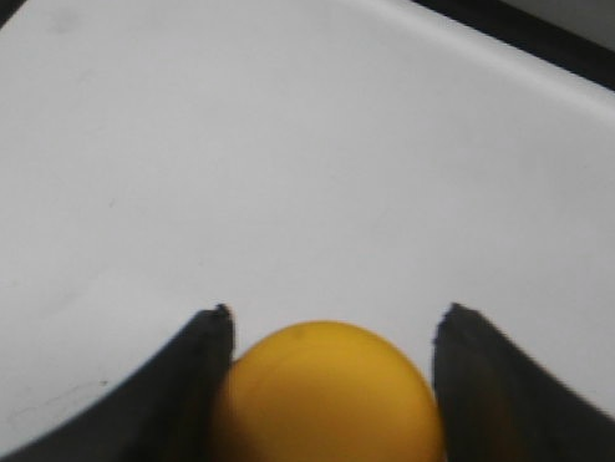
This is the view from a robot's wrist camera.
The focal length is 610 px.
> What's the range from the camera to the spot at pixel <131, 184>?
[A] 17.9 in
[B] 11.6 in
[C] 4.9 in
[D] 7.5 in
[D]
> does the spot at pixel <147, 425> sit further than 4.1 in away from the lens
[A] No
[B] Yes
[A]
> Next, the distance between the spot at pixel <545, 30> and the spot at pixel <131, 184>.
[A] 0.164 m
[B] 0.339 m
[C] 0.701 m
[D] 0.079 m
[A]
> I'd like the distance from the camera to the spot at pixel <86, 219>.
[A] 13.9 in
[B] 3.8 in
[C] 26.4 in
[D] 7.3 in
[D]
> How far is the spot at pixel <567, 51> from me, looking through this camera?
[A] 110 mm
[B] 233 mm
[B]
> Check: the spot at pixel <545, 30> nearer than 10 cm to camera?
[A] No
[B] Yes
[A]
